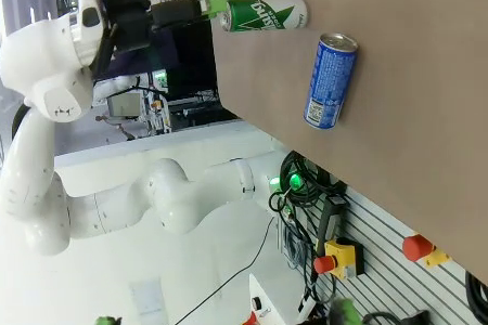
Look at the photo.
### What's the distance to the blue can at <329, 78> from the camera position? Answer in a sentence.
The depth is 48.9cm.

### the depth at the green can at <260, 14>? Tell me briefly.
53.2cm or so.

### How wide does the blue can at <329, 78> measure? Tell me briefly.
Somewhere near 5.2cm.

